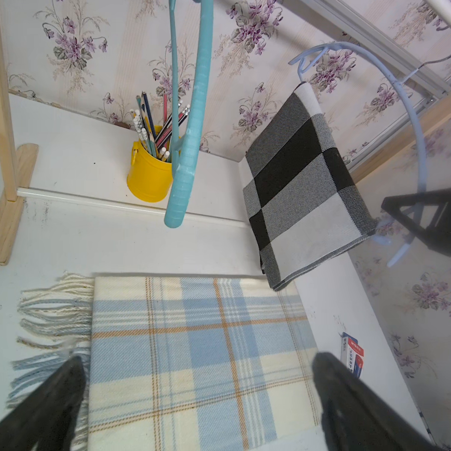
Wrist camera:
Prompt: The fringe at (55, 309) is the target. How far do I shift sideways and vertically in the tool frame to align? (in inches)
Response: You'd move 8 in to the left and 7 in down.

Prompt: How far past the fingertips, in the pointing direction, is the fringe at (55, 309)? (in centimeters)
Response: Roughly 21 cm ahead of the tips.

